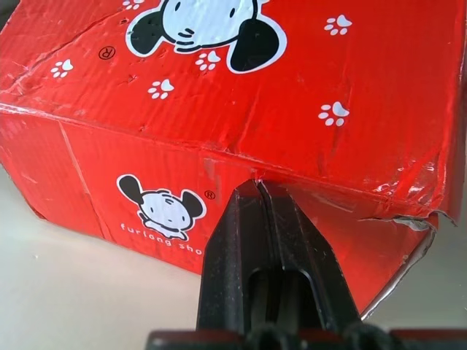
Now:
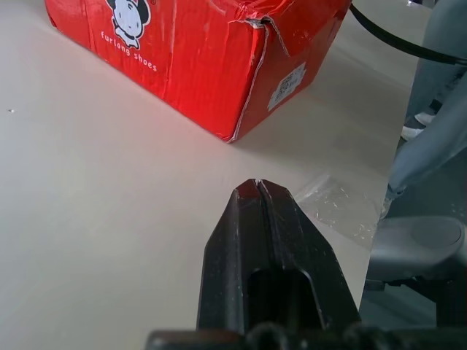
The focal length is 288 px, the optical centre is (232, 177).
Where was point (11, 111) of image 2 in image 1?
out of view
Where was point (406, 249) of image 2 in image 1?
out of view
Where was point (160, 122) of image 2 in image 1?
out of view
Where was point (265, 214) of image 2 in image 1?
on the gripper
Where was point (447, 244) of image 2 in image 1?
out of view
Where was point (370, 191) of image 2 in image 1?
out of view
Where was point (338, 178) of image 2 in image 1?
out of view
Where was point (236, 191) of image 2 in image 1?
on the gripper
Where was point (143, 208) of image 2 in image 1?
out of view
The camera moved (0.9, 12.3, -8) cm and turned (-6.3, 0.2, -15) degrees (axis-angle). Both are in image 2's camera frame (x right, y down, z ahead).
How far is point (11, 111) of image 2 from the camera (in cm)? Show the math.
Same point in image 1: out of view, so can't triangulate
Estimated depth ≈ 16.2 cm
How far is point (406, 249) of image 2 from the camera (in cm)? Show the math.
Same point in image 1: out of view, so can't triangulate
Estimated depth ≈ 37.7 cm
